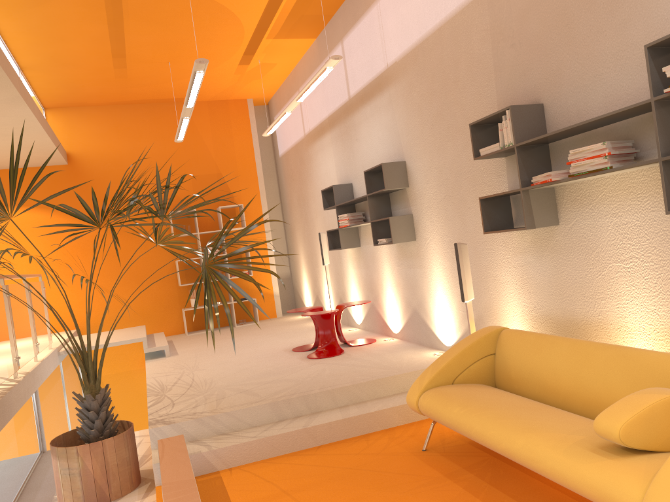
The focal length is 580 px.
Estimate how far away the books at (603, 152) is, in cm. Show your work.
Edges: (567, 158), (638, 149)
True size ≈ 38.4 cm
Size in pixels = √((638 - 567)² + (158 - 149)²) = 72 px
Distance = focal length × true size / size in pixels = 580 × 38.4 / 72 = 309.3 cm
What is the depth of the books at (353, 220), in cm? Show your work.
Edges: (338, 220), (365, 219)
True size ≈ 31.9 cm
Size in pixels = √((365 - 338)² + (220 - 219)²) = 27 px
Distance = focal length × true size / size in pixels = 580 × 31.9 / 27 = 685.3 cm
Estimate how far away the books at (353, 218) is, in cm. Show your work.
Edges: (338, 218), (365, 217)
True size ≈ 31.2 cm
Size in pixels = √((365 - 338)² + (218 - 217)²) = 27 px
Distance = focal length × true size / size in pixels = 580 × 31.2 / 27 = 670.2 cm
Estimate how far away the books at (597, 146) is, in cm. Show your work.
Edges: (569, 150), (633, 141)
True size ≈ 34.5 cm
Size in pixels = √((633 - 569)² + (150 - 141)²) = 65 px
Distance = focal length × true size / size in pixels = 580 × 34.5 / 65 = 307.8 cm
